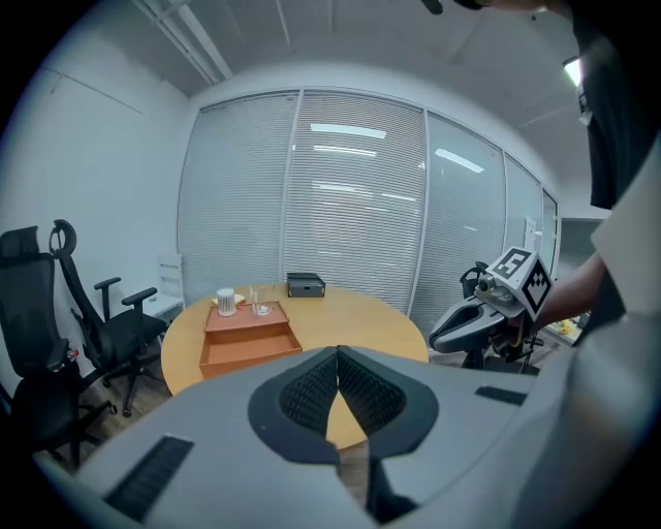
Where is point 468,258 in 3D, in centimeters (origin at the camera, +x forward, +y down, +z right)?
(116.9, -6.9, 124.3)

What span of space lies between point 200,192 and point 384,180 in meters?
1.558

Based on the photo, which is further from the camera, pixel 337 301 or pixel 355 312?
pixel 337 301

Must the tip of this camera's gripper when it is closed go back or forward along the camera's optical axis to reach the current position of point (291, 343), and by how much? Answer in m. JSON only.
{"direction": "forward", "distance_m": 0.312}

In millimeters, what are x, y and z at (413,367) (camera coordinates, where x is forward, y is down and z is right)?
(64, 50, 40)

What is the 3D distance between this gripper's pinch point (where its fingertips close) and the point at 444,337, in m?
0.165

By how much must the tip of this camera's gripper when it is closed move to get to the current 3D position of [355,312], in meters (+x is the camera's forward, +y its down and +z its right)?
(0.602, 0.165, 0.098)

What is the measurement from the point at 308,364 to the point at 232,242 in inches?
52.79

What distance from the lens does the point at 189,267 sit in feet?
3.822

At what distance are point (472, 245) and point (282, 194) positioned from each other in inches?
66.88

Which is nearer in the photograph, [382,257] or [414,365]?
[414,365]

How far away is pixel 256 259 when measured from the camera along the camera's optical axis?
1153 millimetres

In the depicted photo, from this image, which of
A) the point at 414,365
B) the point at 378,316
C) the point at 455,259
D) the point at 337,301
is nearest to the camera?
the point at 414,365

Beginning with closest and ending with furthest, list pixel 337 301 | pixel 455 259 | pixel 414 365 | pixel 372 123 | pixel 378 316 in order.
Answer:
pixel 414 365 → pixel 378 316 → pixel 337 301 → pixel 372 123 → pixel 455 259

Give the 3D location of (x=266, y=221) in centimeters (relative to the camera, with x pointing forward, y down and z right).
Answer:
(110.5, -34.0, -50.3)

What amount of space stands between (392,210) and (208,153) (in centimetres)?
169.5

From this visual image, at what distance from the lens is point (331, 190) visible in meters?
1.078

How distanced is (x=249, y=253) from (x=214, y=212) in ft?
1.611

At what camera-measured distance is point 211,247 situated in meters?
1.134

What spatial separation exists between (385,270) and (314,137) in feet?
3.879

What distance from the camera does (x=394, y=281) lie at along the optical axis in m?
1.197

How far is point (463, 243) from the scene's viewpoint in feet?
3.755

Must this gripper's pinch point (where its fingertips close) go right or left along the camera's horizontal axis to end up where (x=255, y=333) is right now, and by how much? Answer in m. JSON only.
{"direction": "left", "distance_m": 0.236}

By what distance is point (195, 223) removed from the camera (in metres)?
1.098

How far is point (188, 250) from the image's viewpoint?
1139mm

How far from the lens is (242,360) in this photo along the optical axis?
278 mm

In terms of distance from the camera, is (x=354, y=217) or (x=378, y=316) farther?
(x=354, y=217)
